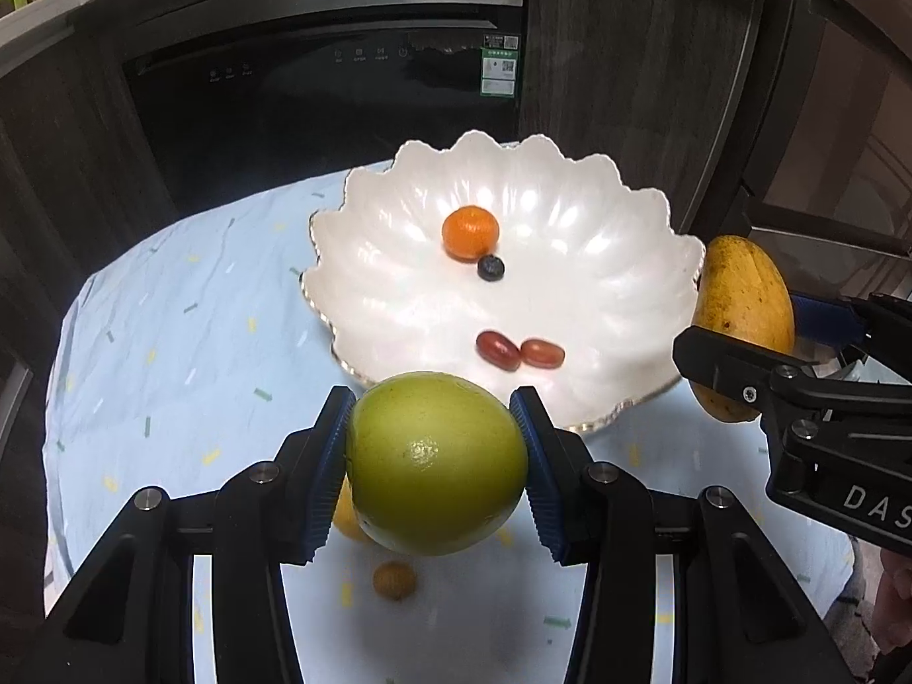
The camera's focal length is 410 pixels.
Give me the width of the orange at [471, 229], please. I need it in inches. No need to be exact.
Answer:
approximately 2 inches
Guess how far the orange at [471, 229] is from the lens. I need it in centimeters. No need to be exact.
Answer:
approximately 31 centimeters
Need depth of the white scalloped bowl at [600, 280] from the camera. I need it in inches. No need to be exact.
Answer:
approximately 12 inches
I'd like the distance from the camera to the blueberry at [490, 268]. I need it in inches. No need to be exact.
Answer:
approximately 12 inches
